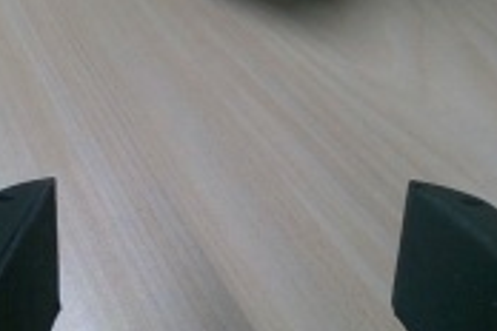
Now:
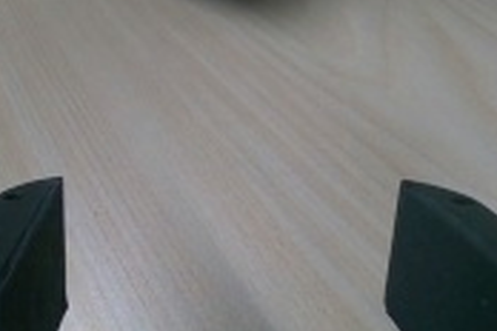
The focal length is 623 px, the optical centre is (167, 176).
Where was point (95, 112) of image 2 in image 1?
[135, 109]
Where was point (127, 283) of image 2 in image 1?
[170, 278]
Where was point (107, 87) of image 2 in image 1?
[146, 84]
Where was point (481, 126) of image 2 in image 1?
out of view
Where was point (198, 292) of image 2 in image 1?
[241, 289]
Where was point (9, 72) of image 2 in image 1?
[47, 63]
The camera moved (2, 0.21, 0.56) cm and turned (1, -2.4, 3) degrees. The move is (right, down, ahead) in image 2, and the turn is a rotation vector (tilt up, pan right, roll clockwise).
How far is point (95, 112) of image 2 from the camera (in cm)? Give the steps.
Match in image 1: (135, 109)
Lens distortion: small
Corrected for the turn = (135, 109) rotated by (-1, 2.4, -3) degrees = (158, 121)
Parallax in x = 158 - 95 = 63 px
Pixels from centre = 158 - 167 = -9 px
Depth = (focal length × move right - pixels from centre × move ahead) / parallax = (623 × 2 - (-9) × 0.56) / 63 = (1246 - (-5.04)) / 63 = 1251.04 / 63 = 19.9 cm
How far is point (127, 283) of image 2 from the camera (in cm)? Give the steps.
Match in image 1: (170, 278)
Lens distortion: small
Corrected for the turn = (170, 278) rotated by (-1, 2.4, -3) degrees = (202, 288)
Parallax in x = 202 - 127 = 75 px
Pixels from centre = 202 - 167 = 35 px
Depth = (focal length × move right - pixels from centre × move ahead) / parallax = (623 × 2 - 35 × 0.56) / 75 = (1246 - 19.6) / 75 = 1226.4 / 75 = 16.4 cm
